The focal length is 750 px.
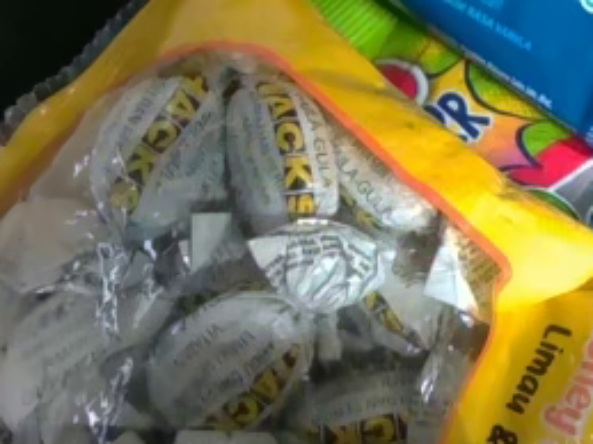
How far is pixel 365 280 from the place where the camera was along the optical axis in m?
0.101

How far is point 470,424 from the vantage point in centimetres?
9.3

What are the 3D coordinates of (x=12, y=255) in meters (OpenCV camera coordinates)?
(-0.039, 0.005, 0.117)

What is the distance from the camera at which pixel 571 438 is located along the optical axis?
86 mm

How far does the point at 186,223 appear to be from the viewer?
109mm

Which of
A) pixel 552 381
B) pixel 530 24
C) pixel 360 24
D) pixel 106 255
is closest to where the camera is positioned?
pixel 552 381

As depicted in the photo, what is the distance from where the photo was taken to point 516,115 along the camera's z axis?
16.7 cm

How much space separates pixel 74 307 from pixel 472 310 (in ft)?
0.177

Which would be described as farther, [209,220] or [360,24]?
[360,24]

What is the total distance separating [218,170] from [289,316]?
0.079ft

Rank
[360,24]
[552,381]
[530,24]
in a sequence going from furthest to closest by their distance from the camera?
1. [360,24]
2. [530,24]
3. [552,381]

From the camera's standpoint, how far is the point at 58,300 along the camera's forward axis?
111mm

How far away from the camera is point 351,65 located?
0.383ft

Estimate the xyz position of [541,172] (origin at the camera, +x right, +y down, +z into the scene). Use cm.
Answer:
(5.5, -1.1, 16.2)

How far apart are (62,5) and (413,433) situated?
0.344ft

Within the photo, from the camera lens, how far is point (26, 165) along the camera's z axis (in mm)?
127

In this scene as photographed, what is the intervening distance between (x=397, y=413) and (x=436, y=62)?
0.342 ft

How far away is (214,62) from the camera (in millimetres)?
115

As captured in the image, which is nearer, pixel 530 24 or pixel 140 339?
pixel 140 339

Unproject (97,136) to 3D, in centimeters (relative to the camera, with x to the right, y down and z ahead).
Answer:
(-2.8, -1.3, 11.8)

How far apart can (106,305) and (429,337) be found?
0.044 meters

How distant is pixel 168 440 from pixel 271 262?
26 mm

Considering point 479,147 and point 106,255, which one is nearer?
point 106,255
